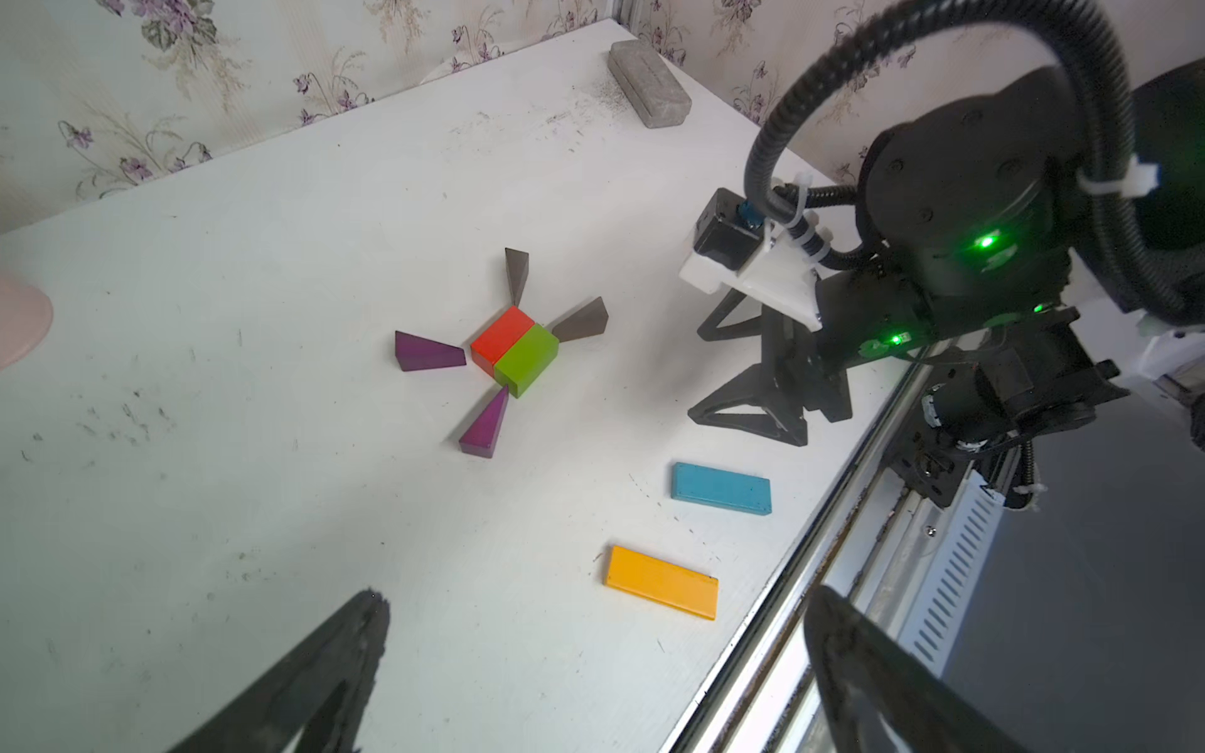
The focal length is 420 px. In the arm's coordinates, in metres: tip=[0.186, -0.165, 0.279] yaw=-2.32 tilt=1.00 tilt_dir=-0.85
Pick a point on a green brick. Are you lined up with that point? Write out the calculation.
Green brick: pixel (529, 356)
Where the gripper would land if it went straight down: (545, 626)
Gap right in the picture ≈ -0.027 m
Gap up in the picture ≈ 0.205 m
Picture right, in the arm's axes = (cos(yaw), sin(yaw)) = (cos(-2.32), sin(-2.32)) = (-0.681, -0.732)
Picture up, in the arm's axes = (-sin(yaw), cos(yaw)) = (0.732, -0.681)
Move = gap right × picture right + gap up × picture up = -0.027 × (-0.681, -0.732) + 0.205 × (0.732, -0.681) = (0.168, -0.120) m
Target = tip + move = (0.186, -0.165) + (0.168, -0.120) = (0.354, -0.285) m
Distance to move = √(0.168² + (-0.120)²) = 0.206 m
Lined up (within 0.02 m)? 0.206 ≥ 0.02, so no
